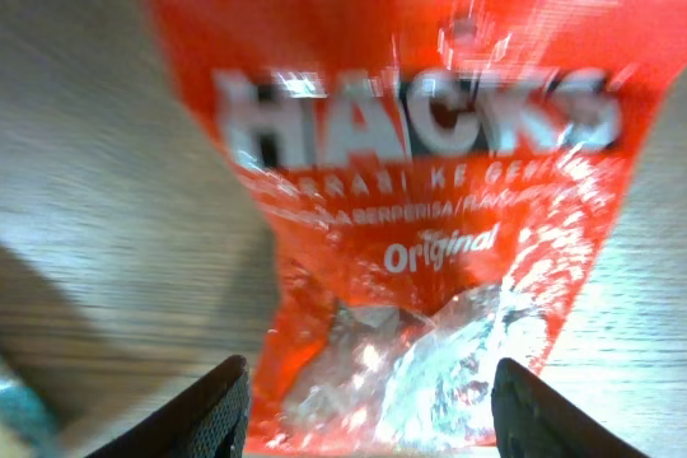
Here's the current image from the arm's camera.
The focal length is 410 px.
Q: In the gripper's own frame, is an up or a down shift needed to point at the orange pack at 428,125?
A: Go up.
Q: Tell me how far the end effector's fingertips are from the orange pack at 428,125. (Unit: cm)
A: Estimated at 6 centimetres.
